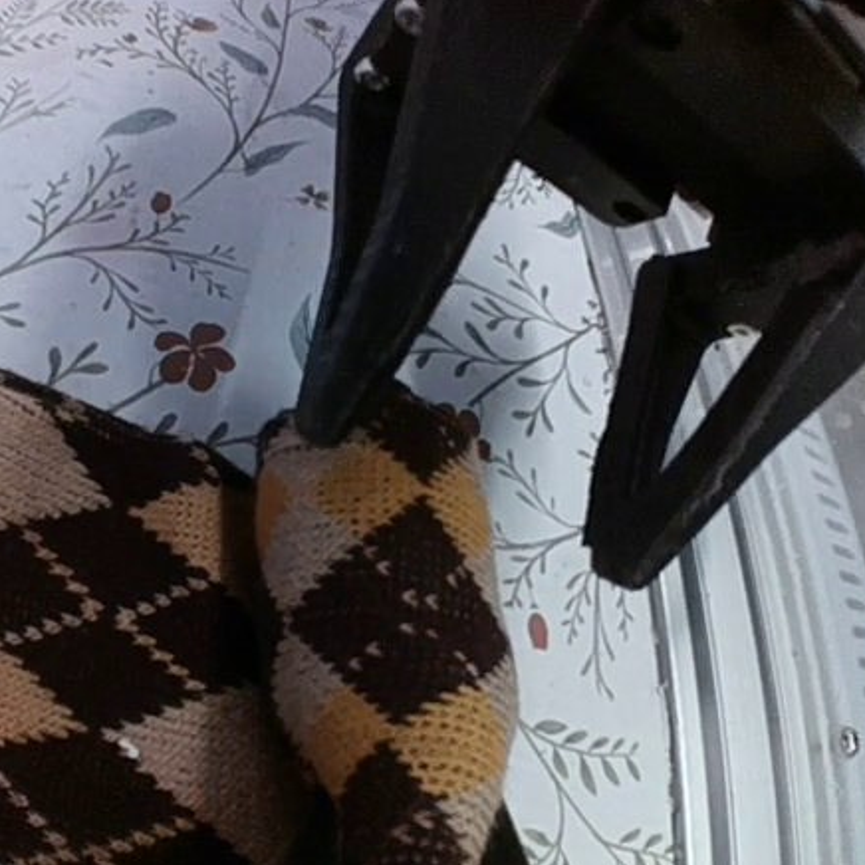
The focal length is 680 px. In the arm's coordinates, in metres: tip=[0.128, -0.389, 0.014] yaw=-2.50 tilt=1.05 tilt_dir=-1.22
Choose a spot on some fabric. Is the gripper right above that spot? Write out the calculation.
Fabric: at (24, 667)
Spot straight below the gripper: (407, 797)
Offset right in the picture ≈ -0.058 m
Offset up in the picture ≈ 0.013 m
Picture right, in the arm's axes = (cos(yaw), sin(yaw)) = (cos(-2.50), sin(-2.50)) = (-0.801, -0.598)
Picture up, in the arm's axes = (-sin(yaw), cos(yaw)) = (0.598, -0.801)
Move = offset right · picture right + offset up · picture up = -0.058 · (-0.801, -0.598) + 0.013 · (0.598, -0.801) = (0.054, 0.024) m
New position = tip + move = (0.128, -0.389) + (0.054, 0.024) = (0.182, -0.365) m
Length of the move = √(0.054² + 0.024²) = 0.059 m
Lined up (within 0.02 m)? 0.059 ≥ 0.02, so no
